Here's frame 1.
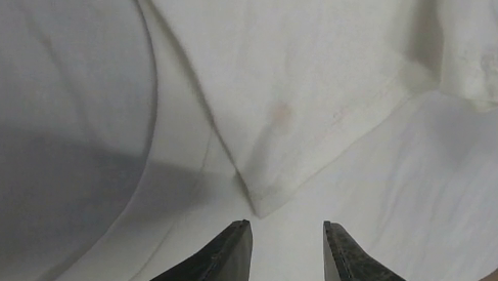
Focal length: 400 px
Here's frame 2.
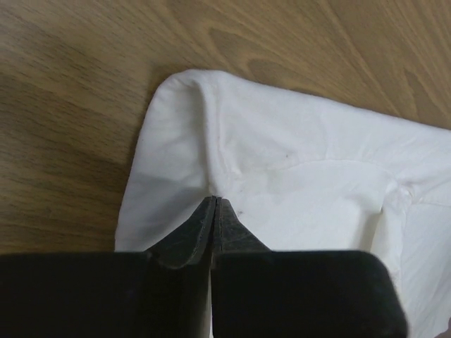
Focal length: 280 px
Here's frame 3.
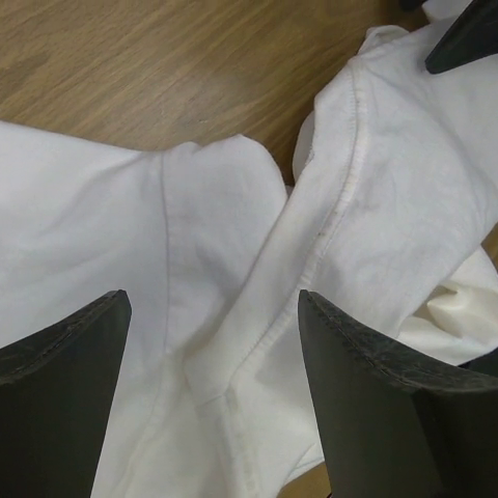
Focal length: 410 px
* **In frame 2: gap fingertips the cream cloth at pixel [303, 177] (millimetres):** 71
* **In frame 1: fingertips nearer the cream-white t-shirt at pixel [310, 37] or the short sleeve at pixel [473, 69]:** cream-white t-shirt
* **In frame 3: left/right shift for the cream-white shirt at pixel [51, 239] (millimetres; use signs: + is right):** -83
